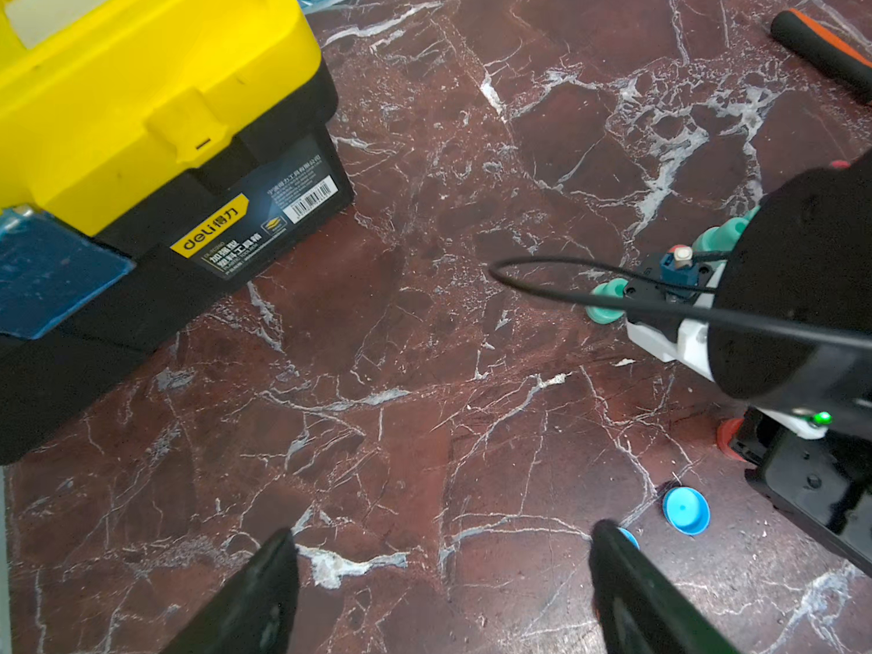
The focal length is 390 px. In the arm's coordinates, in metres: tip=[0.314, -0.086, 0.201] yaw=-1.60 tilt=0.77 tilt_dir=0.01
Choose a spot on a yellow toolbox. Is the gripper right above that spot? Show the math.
Yellow toolbox: at (114, 161)
Spot straight below the gripper: (456, 483)
Error right in the image ≈ -0.149 m
Error up in the image ≈ 0.137 m
Image right, in the arm's axes = (cos(yaw), sin(yaw)) = (cos(-1.60), sin(-1.60)) = (-0.029, -1.000)
Image up, in the arm's axes = (-sin(yaw), cos(yaw)) = (1.000, -0.029)
Move = error right × image right + error up × image up = -0.149 × (-0.029, -1.000) + 0.137 × (1.000, -0.029) = (0.141, 0.145) m
Goal = tip + move = (0.314, -0.086) + (0.141, 0.145) = (0.455, 0.059) m
Distance to move = √(0.141² + 0.145²) = 0.202 m
Lined up (within 0.02 m)? 0.202 ≥ 0.02, so no
